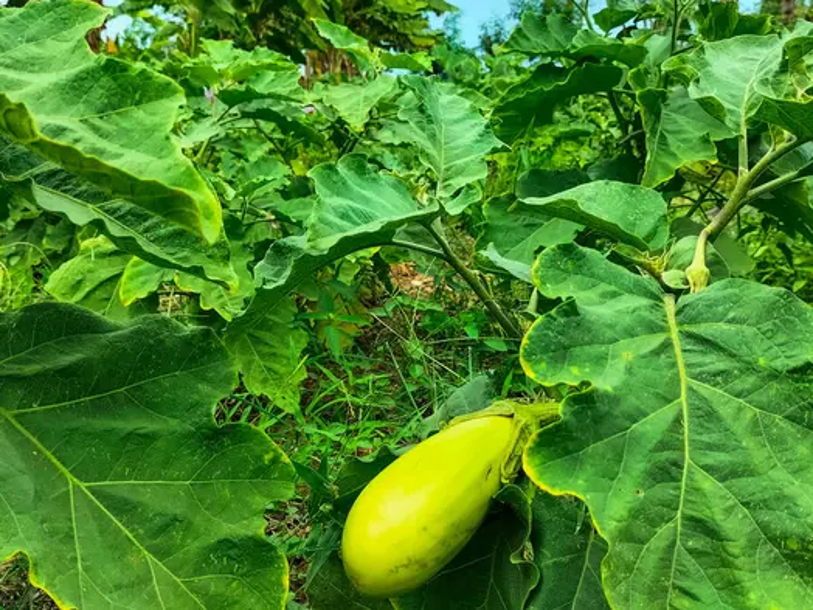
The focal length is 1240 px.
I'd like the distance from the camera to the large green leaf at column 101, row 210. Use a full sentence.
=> Seen from the camera, the large green leaf at column 101, row 210 lies at a depth of 78.3 cm.
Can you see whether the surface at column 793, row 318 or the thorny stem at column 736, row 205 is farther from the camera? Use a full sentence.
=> Checking the surface at column 793, row 318 against the thorny stem at column 736, row 205, the farther from the camera turns out to be the thorny stem at column 736, row 205.
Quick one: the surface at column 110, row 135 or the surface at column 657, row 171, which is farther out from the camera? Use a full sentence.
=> For the surface at column 657, row 171 versus the surface at column 110, row 135, the deeper object is the surface at column 657, row 171.
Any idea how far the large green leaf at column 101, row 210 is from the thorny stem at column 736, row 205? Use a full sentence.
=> The large green leaf at column 101, row 210 and the thorny stem at column 736, row 205 sit about 47.7 cm from each other.
